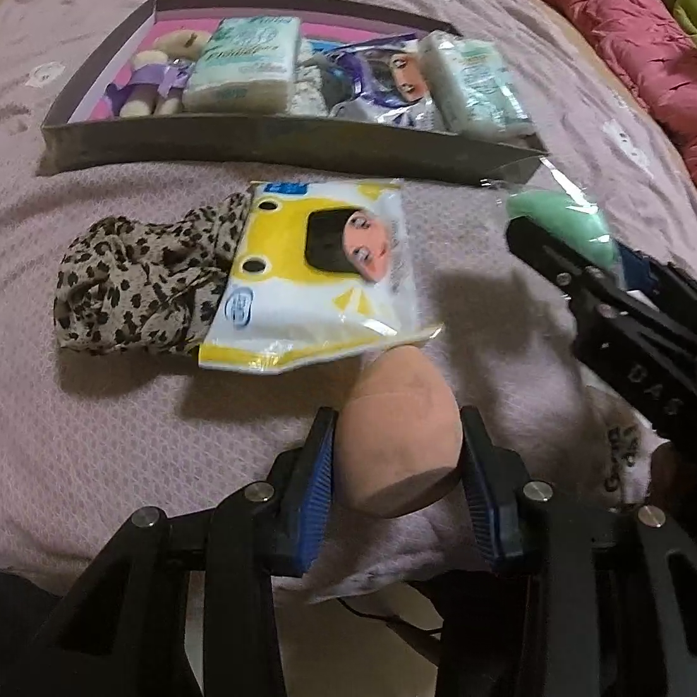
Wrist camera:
The green sponge located at (563,220) is the destination. Which way should the shallow dark box located at (278,148) be pushed: left or right? Answer: right
The yellow tissue pack is the goal: which vertical direction on screen gets the shallow dark box located at (278,148) there? Answer: down
what move in the camera's directions, left/right, up/down and forward/back, gets the peach egg-shaped sponge located at (399,445) to where the shallow dark box located at (278,148) is? [meters] Answer: 0.062 to the left; 0.119 up; 0.084 forward
The leopard-print cloth located at (146,280) stays put; if you carried the shallow dark box located at (278,148) there, would you move it right or left across the image? Answer: left
Would a 0.02 m gap between the fingers be too small for the peach egg-shaped sponge located at (399,445)? Answer: yes
Is the yellow tissue pack positioned on the right or on the left of the leopard-print cloth located at (146,280), as seen in the image? Answer: right
With the peach egg-shaped sponge located at (399,445) as the fixed target, is the leopard-print cloth located at (146,280) moved down or up in the image? Answer: down
